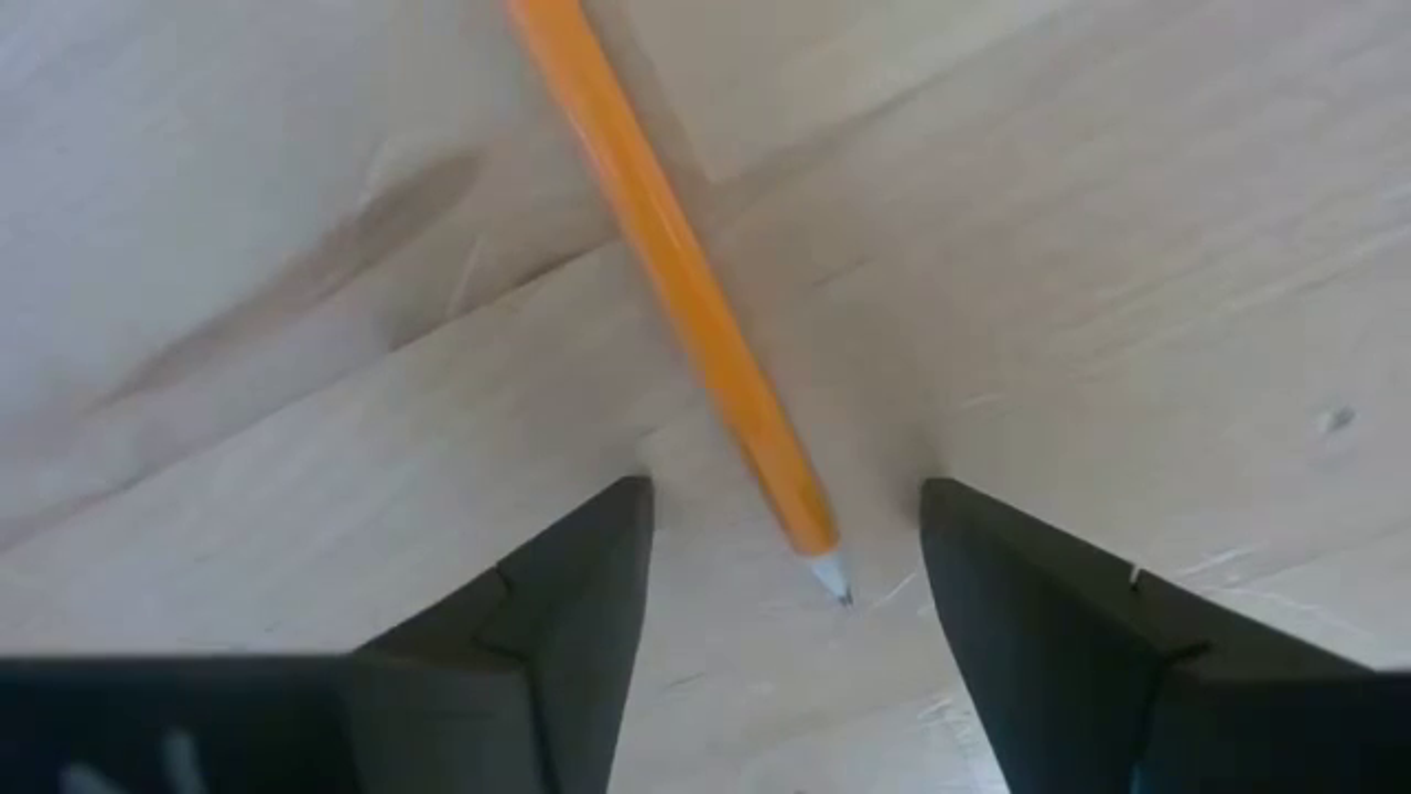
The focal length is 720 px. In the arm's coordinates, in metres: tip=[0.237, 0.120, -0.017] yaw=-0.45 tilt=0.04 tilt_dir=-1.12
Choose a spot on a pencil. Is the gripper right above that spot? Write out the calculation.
Pencil: pixel (761, 417)
Going straight down, the gripper lands at: (772, 516)
Error right in the picture: about -0.002 m
Error up in the picture: about 0.019 m
Picture right, in the arm's axes = (cos(yaw), sin(yaw)) = (cos(-0.45), sin(-0.45)) = (0.900, -0.435)
Picture up, in the arm's axes = (-sin(yaw), cos(yaw)) = (0.435, 0.900)
Move = error right * picture right + error up * picture up = -0.002 * (0.900, -0.435) + 0.019 * (0.435, 0.900) = (0.006, 0.018) m
New position = tip + move = (0.237, 0.120) + (0.006, 0.018) = (0.243, 0.138) m
Distance to move = sqrt(0.006^2 + 0.018^2) = 0.019 m
Lined up (within 0.02 m)? 0.019 < 0.02, so yes
